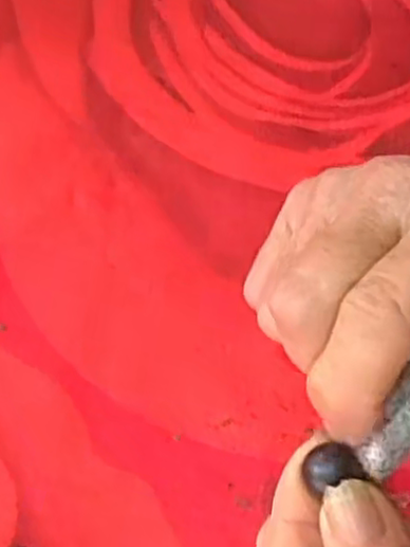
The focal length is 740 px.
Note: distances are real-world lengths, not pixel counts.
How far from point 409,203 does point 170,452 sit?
12.9 centimetres

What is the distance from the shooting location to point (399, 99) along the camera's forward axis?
1.007 feet

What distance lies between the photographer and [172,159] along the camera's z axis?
297 millimetres

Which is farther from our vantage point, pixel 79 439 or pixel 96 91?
pixel 96 91

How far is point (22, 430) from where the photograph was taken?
0.270 meters

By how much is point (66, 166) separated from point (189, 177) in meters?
0.050

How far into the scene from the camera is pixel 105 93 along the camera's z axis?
303mm

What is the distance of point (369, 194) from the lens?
19.7 cm

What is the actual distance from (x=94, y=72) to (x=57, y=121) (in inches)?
1.09

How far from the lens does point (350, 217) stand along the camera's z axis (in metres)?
0.194

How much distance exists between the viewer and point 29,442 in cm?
26.9

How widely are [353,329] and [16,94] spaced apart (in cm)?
18.9

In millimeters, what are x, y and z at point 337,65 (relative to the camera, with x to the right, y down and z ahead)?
(55, -88, 310)

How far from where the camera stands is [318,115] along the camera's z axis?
30.4 cm

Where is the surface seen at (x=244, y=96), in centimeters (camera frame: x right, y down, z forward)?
(1.6, -7.4, 30.6)

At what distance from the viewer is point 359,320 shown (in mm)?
179

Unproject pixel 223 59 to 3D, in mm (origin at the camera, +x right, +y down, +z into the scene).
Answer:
(8, -91, 312)

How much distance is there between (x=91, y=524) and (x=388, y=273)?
0.488ft

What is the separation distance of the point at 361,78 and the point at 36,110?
0.136m
